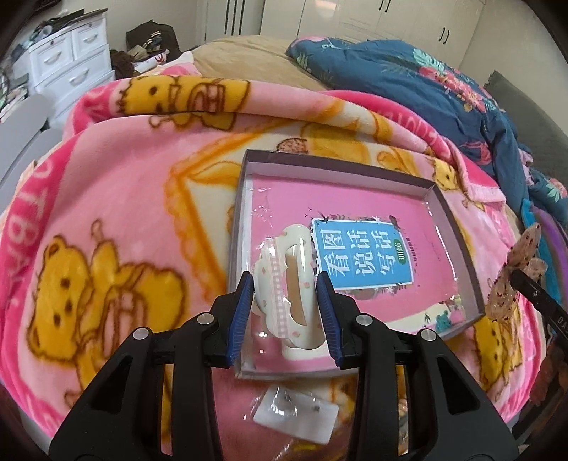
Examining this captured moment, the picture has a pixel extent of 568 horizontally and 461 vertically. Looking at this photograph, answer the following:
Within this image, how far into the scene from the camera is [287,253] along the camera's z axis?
12.6cm

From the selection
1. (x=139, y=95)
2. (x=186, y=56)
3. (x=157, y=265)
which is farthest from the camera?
(x=186, y=56)

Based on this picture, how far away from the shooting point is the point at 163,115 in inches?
10.37

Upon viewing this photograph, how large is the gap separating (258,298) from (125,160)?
26.5 centimetres

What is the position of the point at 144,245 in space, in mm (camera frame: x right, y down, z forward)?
(-142, 19, 190)

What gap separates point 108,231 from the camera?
0.187 meters

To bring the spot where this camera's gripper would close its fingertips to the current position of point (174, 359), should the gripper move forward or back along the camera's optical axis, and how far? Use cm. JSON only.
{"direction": "back", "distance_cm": 7.8}

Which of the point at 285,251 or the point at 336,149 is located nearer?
the point at 285,251

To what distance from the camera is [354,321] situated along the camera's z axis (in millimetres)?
72

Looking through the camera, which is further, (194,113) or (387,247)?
(194,113)

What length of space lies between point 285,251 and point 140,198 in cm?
19.6

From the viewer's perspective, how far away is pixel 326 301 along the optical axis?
0.091 metres

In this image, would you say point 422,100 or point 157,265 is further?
point 422,100

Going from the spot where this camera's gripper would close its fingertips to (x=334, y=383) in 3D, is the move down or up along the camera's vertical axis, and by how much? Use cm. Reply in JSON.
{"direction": "down", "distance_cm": 10.7}

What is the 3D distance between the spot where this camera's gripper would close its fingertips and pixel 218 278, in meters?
0.087

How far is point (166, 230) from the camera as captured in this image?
203mm

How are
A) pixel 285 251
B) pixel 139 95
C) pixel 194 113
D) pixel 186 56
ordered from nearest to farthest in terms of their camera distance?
pixel 285 251
pixel 139 95
pixel 194 113
pixel 186 56

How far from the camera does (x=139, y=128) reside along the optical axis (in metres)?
0.236

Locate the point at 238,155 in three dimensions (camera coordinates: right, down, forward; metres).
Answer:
(-0.061, -0.095, 0.280)

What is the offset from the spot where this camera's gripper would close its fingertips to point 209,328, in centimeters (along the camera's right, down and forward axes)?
(-2.6, 0.2, -6.1)

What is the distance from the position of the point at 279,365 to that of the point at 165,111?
0.355m

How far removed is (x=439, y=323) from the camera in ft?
0.653

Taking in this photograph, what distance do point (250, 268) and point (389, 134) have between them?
0.357 metres

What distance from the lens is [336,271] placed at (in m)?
0.214

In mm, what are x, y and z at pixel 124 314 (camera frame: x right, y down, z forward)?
(-144, 80, 148)

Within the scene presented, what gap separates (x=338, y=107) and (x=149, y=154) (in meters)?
0.302

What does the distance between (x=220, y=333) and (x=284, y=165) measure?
22.3 cm
